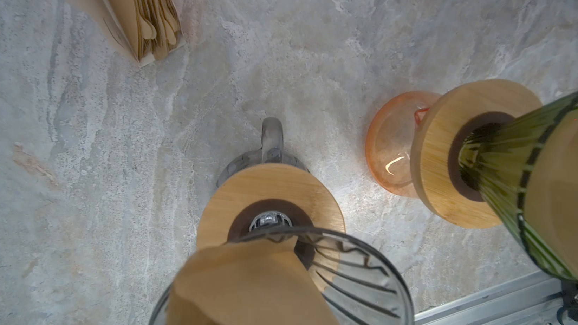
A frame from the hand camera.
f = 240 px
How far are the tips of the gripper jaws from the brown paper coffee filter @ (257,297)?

roughly 2.6 centimetres

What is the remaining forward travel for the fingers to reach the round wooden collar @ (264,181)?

roughly 6.8 centimetres

